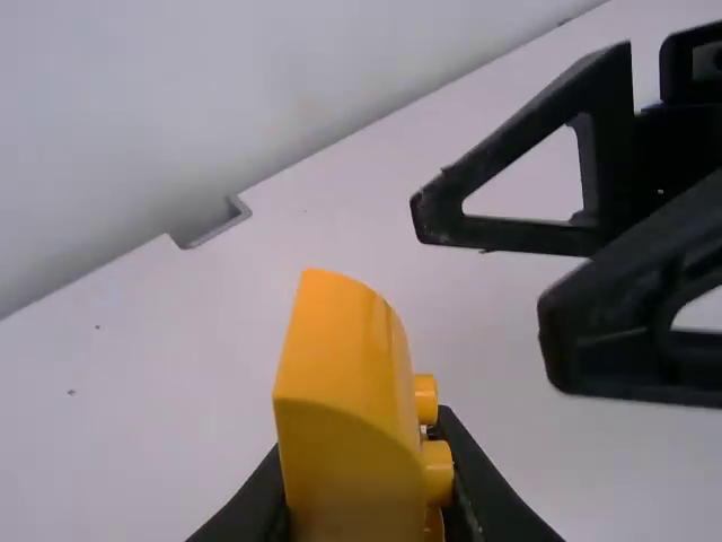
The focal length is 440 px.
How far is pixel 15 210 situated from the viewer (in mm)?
302

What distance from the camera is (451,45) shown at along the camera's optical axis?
1.648ft

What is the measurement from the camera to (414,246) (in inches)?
13.93

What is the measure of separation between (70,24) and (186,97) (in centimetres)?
8.4

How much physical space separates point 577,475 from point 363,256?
203 millimetres

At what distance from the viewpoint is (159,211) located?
0.38 m

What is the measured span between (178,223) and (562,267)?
32.8 centimetres

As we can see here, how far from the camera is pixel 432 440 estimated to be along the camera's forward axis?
0.252ft

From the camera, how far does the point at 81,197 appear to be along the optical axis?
12.83 inches

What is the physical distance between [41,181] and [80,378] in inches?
5.47

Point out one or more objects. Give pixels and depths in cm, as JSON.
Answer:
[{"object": "yellow block", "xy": [339, 384], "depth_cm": 5.7}]

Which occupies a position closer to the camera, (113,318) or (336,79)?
(113,318)

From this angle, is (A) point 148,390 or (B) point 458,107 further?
(B) point 458,107

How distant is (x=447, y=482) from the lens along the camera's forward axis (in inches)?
2.71

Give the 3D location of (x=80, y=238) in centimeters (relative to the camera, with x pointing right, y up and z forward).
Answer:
(-22.9, 2.9, 34.4)

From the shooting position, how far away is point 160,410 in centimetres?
27.3

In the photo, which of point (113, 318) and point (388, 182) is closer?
point (113, 318)

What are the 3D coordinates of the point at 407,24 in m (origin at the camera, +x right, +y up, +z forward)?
(0.037, 0.251, 0.438)
